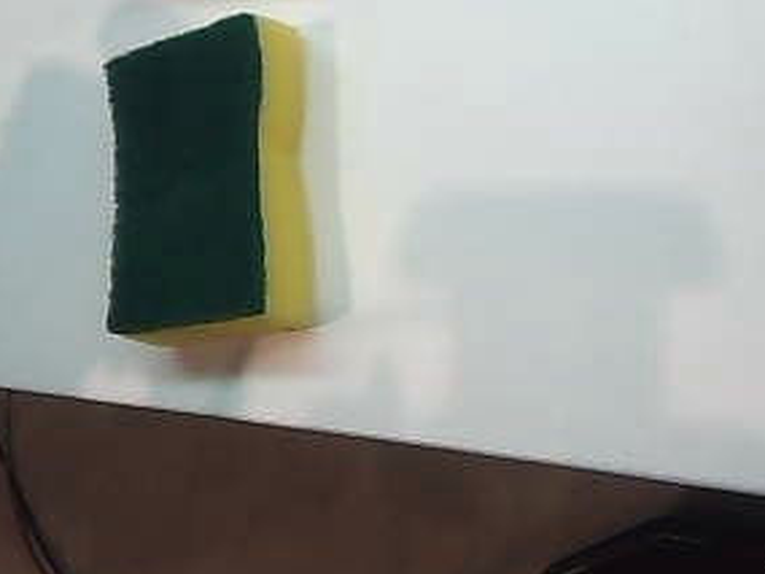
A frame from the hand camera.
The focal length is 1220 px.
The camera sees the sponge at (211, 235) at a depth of 0.401 meters.
